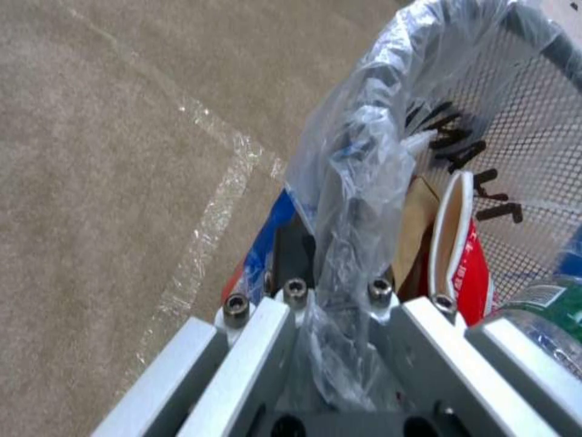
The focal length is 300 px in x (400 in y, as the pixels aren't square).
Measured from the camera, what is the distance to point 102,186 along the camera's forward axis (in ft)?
1.515

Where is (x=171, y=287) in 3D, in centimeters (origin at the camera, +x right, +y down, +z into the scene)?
(-17.4, 8.0, 43.3)

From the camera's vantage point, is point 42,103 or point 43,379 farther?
point 42,103

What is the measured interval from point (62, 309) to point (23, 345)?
0.045 meters

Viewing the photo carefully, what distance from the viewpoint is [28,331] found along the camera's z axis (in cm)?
35.7

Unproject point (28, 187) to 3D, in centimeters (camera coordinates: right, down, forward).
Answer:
(-38.0, -3.0, 42.5)

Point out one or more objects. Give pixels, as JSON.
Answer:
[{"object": "bunched clear bag", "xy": [364, 182]}, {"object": "red-and-white wrapper", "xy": [464, 255]}, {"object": "trash bin", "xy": [534, 127]}]

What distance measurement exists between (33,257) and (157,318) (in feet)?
0.567

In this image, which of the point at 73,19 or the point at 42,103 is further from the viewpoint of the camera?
the point at 73,19

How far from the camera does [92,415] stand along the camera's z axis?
0.345 meters

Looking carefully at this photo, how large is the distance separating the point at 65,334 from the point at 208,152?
0.305 meters

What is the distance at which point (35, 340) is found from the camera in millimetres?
356

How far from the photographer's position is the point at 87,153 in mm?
477

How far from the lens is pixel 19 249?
0.389 metres

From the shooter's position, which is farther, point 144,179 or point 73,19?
point 73,19

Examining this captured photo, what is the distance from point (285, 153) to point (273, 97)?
124 mm

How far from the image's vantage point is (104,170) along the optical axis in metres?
0.474

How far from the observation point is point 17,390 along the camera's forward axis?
332mm
